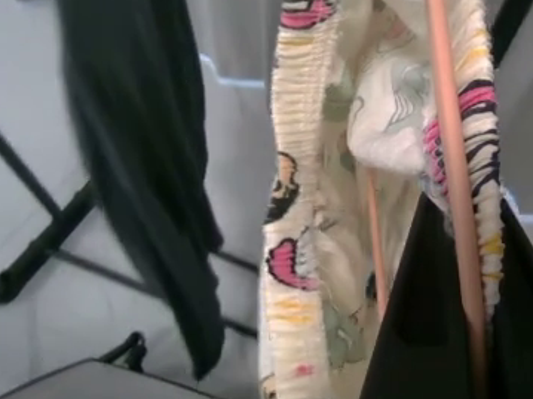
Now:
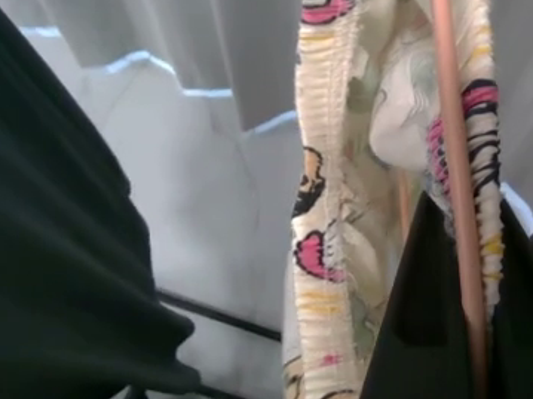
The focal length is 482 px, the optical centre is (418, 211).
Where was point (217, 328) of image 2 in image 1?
[235, 273]
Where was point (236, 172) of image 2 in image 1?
[260, 149]
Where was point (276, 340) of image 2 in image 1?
hidden
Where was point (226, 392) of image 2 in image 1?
[240, 327]
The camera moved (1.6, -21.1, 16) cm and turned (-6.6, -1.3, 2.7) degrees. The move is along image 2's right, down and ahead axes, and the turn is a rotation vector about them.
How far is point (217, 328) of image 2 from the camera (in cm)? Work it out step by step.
In image 1: (235, 273)
Lens distortion: small
With the camera's turn undone = (235, 273) rotated by (6.6, 1.3, -2.7) degrees = (251, 225)
Disparity in y = 225 - 328 = -103 px
Pixels from centre = 225 - 211 = 14 px
Depth = (focal length * move down - pixels from centre * move ahead) / disparity = (482 * (-21.1) - 14 * 16) / (-103) = (-10170.2 - 224) / (-103) = -10394.2 / (-103) = 100.9 cm
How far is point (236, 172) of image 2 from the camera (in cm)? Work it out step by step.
In image 1: (260, 149)
Lens distortion: small
With the camera's turn undone = (260, 149) rotated by (6.6, 1.3, -2.7) degrees = (265, 100)
Disparity in y = 100 - 172 = -72 px
Pixels from centre = 100 - 211 = -111 px
Depth = (focal length * move down - pixels from centre * move ahead) / disparity = (482 * (-21.1) - (-111) * 16) / (-72) = (-10170.2 - (-1776)) / (-72) = -8394.2 / (-72) = 116.6 cm
